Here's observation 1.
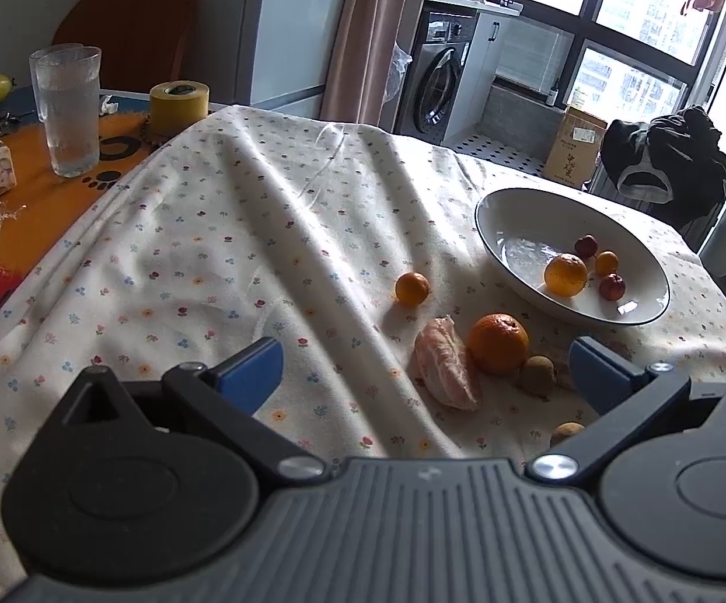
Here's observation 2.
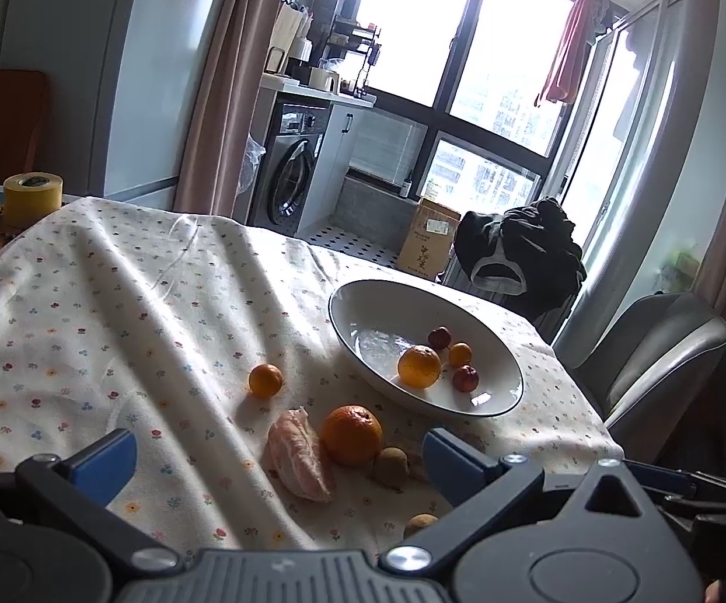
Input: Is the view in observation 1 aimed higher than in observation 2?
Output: No.
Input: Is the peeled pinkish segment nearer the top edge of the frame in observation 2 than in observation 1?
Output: No.
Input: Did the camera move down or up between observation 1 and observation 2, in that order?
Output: Up.
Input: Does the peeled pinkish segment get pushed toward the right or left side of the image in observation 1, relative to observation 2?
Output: Right.
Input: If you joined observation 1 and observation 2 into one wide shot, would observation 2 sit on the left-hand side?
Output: No.
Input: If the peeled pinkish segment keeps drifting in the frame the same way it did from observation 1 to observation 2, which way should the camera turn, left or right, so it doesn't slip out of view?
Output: Left.
